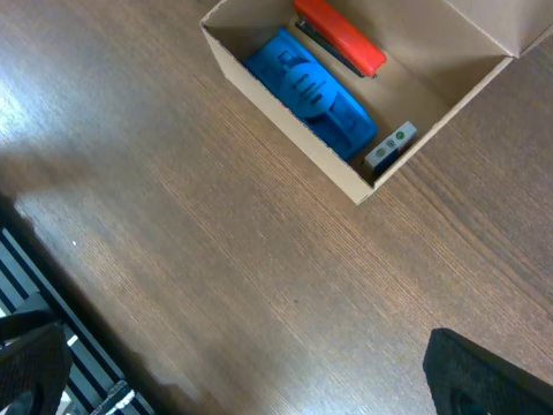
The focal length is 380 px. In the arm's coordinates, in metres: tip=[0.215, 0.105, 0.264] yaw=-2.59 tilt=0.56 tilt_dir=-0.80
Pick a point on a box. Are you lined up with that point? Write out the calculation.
Box: at (451, 40)
Where the gripper would land: (287, 274)
Error right in the picture: about 0.132 m
Error up in the picture: about 0.189 m
Picture right, in the arm's axes = (cos(yaw), sin(yaw)) = (cos(-2.59), sin(-2.59)) = (-0.852, -0.524)
Picture up, in the arm's axes = (-sin(yaw), cos(yaw)) = (0.524, -0.852)
Move = error right * picture right + error up * picture up = 0.132 * (-0.852, -0.524) + 0.189 * (0.524, -0.852) = (-0.013, -0.230) m
New position = tip + move = (0.215, 0.105) + (-0.013, -0.230) = (0.202, -0.125) m
Length of the move = sqrt((-0.013)^2 + (-0.230)^2) = 0.230 m
Lined up (within 0.02 m)? 0.230 >= 0.02, so no
